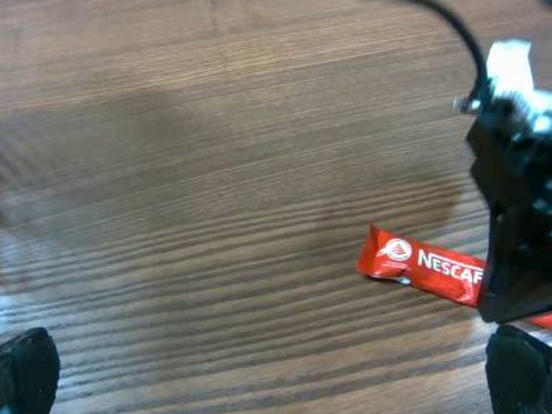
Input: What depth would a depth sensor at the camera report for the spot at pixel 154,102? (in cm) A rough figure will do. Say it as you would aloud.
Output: Thirty-one centimetres.
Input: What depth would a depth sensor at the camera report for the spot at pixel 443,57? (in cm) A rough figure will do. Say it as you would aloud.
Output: Thirty-five centimetres.
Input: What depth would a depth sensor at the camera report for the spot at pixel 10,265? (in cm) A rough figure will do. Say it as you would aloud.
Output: Twenty-five centimetres.
